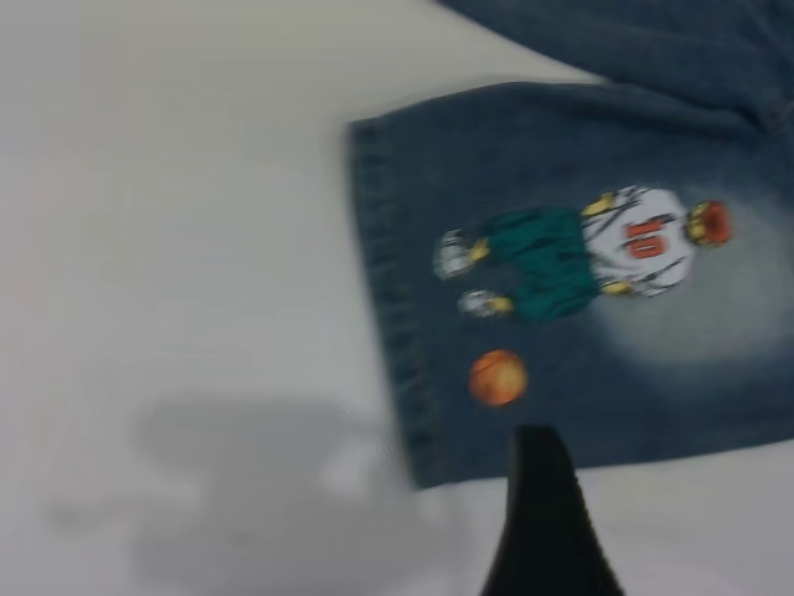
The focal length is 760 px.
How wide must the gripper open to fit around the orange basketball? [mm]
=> 28 mm.
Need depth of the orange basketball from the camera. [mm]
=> 366 mm.
